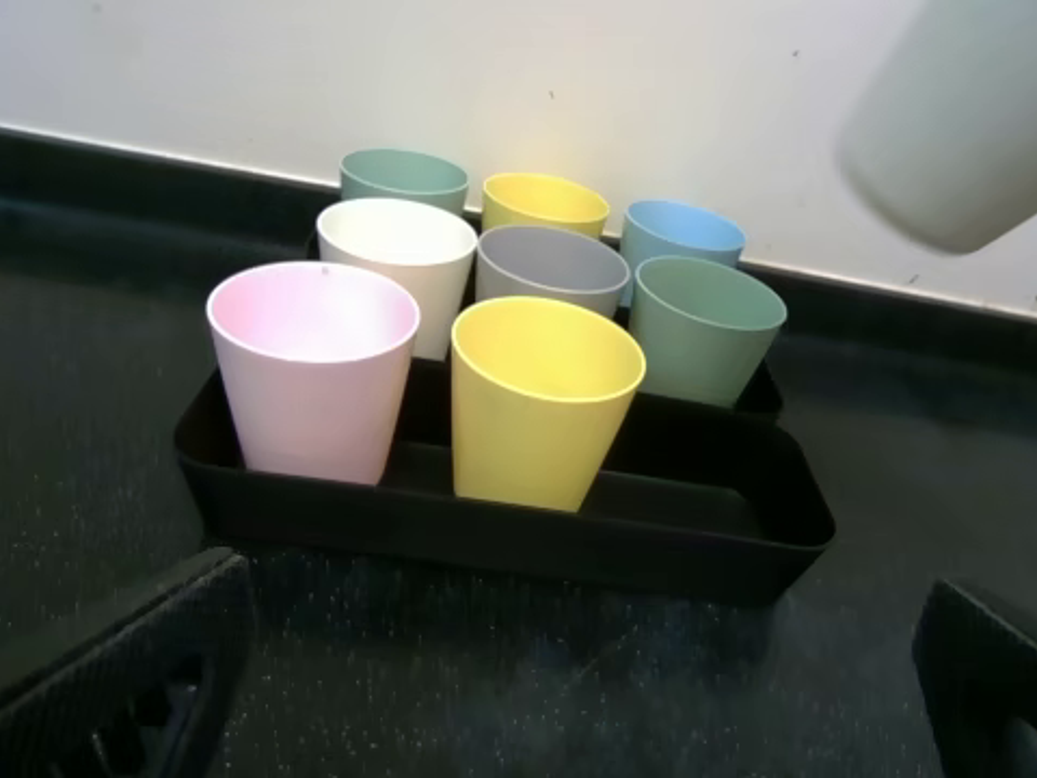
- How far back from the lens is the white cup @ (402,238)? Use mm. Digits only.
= 362
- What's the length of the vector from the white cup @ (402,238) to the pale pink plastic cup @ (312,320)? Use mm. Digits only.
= 87
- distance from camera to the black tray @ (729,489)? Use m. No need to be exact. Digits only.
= 0.36
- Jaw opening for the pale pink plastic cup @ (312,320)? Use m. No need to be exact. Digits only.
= 0.07
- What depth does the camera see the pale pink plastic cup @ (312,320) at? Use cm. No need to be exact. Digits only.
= 30
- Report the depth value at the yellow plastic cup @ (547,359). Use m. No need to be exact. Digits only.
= 0.31
